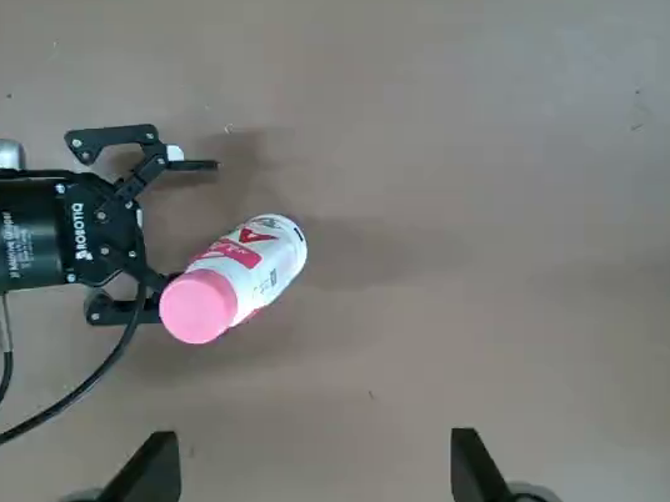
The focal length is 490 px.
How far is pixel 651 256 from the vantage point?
424mm

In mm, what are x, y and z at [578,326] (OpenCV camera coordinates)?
(227, 71, 443)

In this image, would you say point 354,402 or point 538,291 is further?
point 354,402

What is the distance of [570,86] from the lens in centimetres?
40.4

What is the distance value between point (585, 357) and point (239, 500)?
389 mm

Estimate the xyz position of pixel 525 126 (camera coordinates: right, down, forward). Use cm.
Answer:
(16.4, -10.7, 41.4)

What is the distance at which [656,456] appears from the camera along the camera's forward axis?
0.461m

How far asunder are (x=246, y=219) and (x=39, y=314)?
0.807ft

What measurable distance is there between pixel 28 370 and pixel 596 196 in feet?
1.943

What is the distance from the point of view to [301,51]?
1.386ft

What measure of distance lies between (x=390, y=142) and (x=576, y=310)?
0.758ft

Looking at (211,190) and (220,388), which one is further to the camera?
(220,388)

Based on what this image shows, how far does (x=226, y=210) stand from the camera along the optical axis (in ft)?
1.501

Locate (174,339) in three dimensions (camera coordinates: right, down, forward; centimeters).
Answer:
(-16.2, 8.9, 49.0)

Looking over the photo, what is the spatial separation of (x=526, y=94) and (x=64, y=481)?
625 millimetres

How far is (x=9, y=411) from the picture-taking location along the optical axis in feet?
1.730

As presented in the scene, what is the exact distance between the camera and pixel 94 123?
1.493 ft

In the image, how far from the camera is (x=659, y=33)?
38.9 cm

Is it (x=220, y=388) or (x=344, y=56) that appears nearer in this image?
(x=344, y=56)

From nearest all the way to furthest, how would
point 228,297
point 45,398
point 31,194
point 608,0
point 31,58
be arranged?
point 228,297
point 31,194
point 608,0
point 31,58
point 45,398

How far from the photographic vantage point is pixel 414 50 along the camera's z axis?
0.412 m

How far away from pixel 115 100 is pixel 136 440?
35.0 centimetres

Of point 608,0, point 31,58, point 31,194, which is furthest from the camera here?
point 31,58
